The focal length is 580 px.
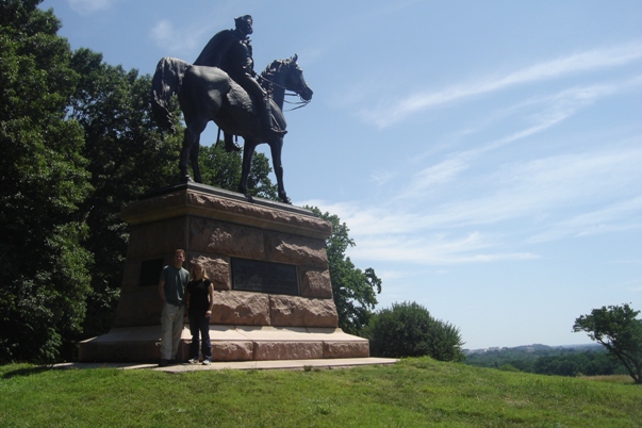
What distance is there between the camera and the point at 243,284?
28.5 ft

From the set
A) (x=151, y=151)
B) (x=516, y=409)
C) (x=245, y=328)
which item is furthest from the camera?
(x=151, y=151)

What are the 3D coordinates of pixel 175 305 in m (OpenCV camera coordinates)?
(-1.80, 1.12, 7.09)

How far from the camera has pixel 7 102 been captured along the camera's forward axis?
16641 mm

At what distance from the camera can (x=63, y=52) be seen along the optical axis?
22.2m

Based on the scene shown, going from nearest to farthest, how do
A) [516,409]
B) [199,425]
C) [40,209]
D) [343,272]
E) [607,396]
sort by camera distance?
[199,425]
[516,409]
[607,396]
[40,209]
[343,272]

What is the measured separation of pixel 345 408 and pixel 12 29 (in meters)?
18.7

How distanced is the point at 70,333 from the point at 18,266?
7.39 m

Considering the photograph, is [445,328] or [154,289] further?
[445,328]

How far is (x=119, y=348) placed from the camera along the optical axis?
25.0 feet

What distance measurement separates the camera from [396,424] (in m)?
4.89

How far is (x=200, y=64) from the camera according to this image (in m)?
10.2

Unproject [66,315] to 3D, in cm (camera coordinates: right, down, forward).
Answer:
(-783, 313, 1770)

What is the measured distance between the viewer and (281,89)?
1159 centimetres

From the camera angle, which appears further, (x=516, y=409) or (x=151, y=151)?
(x=151, y=151)

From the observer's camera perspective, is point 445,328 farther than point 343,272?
No

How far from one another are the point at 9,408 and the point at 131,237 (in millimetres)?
4013

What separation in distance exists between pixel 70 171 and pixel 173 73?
10.2 metres

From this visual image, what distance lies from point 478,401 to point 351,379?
58.8 inches

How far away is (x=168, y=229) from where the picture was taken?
8.40 m

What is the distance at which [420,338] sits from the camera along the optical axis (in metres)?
17.0

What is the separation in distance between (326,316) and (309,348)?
1205 mm

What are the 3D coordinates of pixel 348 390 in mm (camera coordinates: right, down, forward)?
(293, 1868, 6102)
